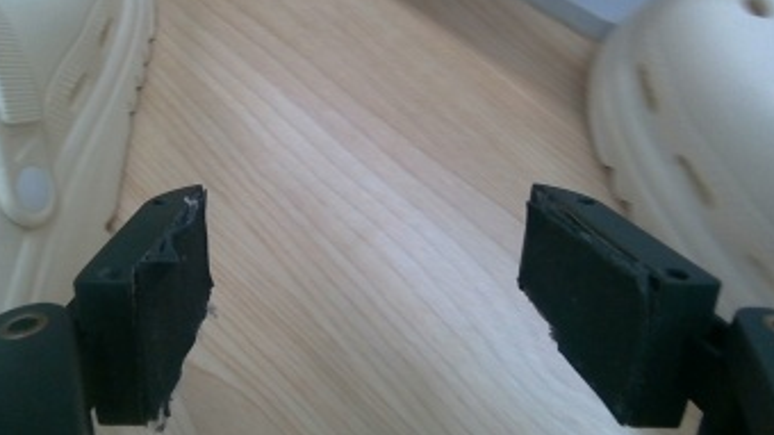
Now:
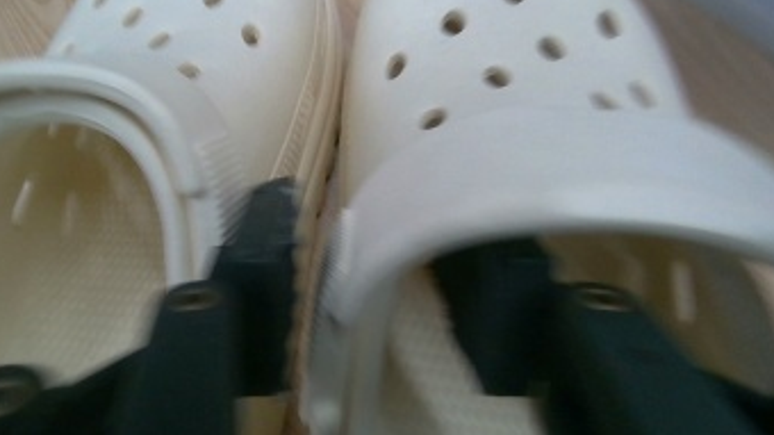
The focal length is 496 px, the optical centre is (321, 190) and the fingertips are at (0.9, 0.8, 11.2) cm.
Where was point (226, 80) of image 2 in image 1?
out of view
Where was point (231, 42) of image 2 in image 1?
out of view
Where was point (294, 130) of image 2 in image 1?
[86, 38]
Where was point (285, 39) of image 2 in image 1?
out of view
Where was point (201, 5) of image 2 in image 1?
out of view
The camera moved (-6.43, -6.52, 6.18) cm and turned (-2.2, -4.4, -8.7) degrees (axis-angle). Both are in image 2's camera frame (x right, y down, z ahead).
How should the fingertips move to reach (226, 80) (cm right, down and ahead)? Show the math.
Match in image 1: out of view, so can't triangulate
Depth by eye ~ 11.6 cm
Right of the camera = (x - centre x) * depth / focal length = (226 - 321) * 11.6 / 496 = -2.2 cm
Down from the camera = (y - centre y) * depth / focal length = (80 - 190) * 11.6 / 496 = -2.6 cm
Offset = (right, down, depth) - fingertips = (-2.2, -2.6, 11.6) - (0.9, 0.8, 11.2) = (-3.1, -3.4, 0.4) cm
Between the fingers? no
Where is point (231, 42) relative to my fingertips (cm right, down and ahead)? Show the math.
Match in image 1: out of view, so can't triangulate
Depth by eye ~ 13.3 cm
Right of the camera = (x - centre x) * depth / focal length = (231 - 321) * 13.3 / 496 = -2.4 cm
Down from the camera = (y - centre y) * depth / focal length = (42 - 190) * 13.3 / 496 = -4.0 cm
Offset = (right, down, depth) - fingertips = (-2.4, -4.0, 13.3) - (0.9, 0.8, 11.2) = (-3.3, -4.8, 2.1) cm
Between the fingers? no
